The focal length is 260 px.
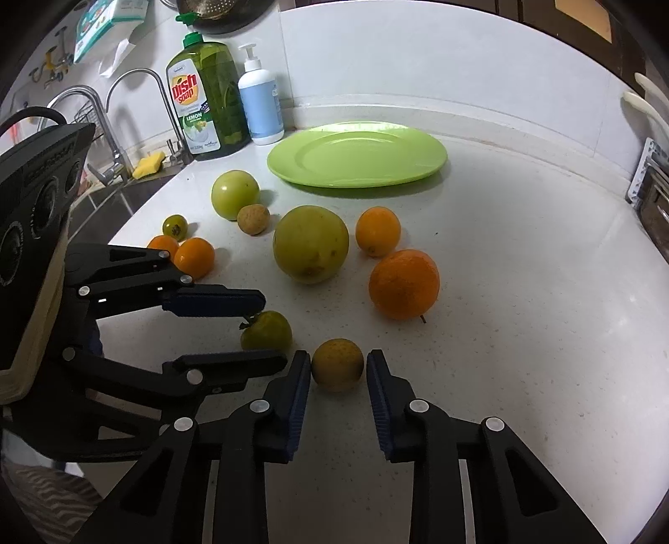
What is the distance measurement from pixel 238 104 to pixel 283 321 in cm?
40.4

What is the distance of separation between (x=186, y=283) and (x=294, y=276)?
6.5cm

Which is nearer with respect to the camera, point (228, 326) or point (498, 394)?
point (498, 394)

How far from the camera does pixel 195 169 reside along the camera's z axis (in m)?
0.364

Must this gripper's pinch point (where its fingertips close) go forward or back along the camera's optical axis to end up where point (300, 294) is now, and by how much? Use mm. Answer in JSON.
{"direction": "forward", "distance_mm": 44}

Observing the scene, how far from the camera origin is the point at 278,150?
30.0 cm

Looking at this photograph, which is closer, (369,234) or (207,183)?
(369,234)

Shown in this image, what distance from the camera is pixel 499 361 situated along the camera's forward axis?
12.8cm

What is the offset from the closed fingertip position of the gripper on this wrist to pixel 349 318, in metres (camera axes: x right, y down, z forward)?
(0.006, -0.018, 0.029)

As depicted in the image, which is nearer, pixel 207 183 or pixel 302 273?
pixel 302 273

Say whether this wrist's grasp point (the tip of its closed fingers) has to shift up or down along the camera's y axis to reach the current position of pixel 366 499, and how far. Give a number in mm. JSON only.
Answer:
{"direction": "down", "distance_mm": 65}

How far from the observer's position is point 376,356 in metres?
0.111

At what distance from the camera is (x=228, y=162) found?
351 mm

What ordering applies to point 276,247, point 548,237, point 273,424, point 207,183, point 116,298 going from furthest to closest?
1. point 207,183
2. point 548,237
3. point 276,247
4. point 116,298
5. point 273,424

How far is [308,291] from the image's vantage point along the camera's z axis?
17.4 cm

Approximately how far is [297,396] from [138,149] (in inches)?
32.88

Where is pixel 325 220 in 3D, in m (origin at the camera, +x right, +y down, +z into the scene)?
(-0.007, -0.040, 0.150)

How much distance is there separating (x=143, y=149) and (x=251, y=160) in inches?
19.79

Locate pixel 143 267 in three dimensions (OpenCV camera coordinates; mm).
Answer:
(-112, -12, 118)

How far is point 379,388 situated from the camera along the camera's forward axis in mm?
89

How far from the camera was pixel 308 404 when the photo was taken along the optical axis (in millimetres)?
127

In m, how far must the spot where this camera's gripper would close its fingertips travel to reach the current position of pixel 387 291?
0.043

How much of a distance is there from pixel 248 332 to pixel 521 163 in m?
0.428

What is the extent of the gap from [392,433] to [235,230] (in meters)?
0.218

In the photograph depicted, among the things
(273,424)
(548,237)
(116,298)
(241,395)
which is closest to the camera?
(273,424)

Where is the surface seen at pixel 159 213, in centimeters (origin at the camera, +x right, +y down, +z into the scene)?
(-24.4, -10.1, 28.1)

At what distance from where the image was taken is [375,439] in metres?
0.112
